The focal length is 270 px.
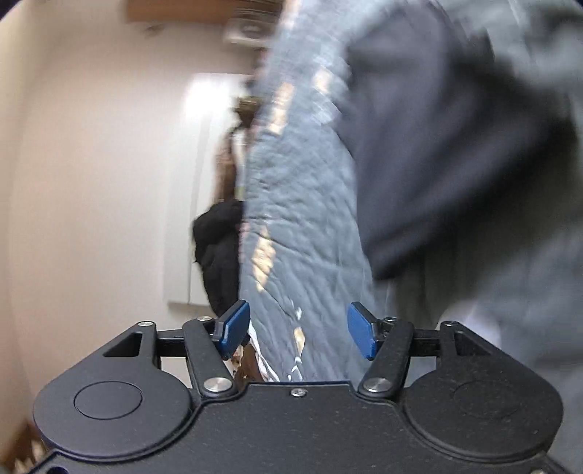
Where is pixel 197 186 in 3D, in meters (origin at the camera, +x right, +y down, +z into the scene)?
(-0.669, -0.352, 1.700)

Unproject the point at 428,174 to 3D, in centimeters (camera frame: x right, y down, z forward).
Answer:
(10.3, -5.2, 19.4)

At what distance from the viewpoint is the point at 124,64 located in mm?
1497

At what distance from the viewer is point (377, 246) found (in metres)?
0.239

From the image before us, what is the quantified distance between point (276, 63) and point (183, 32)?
4.528ft

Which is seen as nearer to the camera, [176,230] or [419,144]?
[419,144]

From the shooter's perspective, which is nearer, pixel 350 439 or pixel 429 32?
pixel 350 439

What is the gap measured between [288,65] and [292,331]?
0.838m

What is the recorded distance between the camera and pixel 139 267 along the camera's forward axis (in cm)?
166.2

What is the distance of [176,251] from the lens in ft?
5.535

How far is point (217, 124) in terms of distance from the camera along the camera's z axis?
1.715 meters

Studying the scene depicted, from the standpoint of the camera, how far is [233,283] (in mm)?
1409

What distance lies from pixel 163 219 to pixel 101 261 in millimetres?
576

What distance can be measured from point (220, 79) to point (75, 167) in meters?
1.263

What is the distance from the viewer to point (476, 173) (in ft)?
0.501

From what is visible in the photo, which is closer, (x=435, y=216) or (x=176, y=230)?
(x=435, y=216)

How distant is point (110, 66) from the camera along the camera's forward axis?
145.6 cm

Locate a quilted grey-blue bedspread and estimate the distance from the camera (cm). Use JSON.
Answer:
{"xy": [291, 218], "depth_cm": 63.2}
